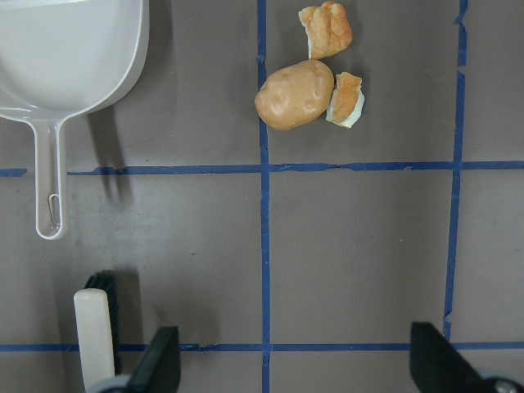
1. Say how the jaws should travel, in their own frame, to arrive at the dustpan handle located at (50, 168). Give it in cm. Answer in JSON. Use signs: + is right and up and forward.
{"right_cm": -23.9, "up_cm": 6.0, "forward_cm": 25.1}
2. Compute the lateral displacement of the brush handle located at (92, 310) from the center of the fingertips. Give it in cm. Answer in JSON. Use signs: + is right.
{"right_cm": -21.4}
